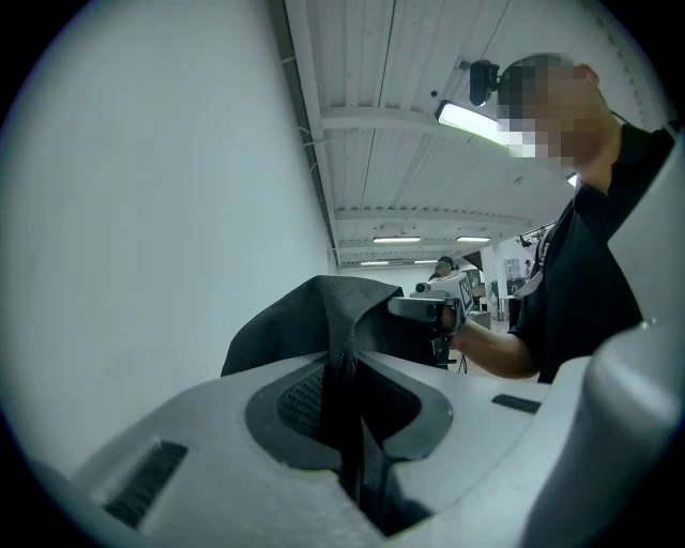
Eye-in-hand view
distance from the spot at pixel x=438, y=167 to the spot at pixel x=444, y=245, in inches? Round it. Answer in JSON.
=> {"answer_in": 129}
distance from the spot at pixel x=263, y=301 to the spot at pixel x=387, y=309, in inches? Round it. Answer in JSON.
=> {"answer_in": 21}
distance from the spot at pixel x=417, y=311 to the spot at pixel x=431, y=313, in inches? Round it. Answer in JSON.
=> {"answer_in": 1}
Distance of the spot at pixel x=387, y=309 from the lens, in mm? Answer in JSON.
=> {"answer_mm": 199}
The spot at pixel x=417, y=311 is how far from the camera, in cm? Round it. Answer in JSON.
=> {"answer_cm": 20}
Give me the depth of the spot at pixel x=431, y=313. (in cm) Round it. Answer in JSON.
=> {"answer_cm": 21}
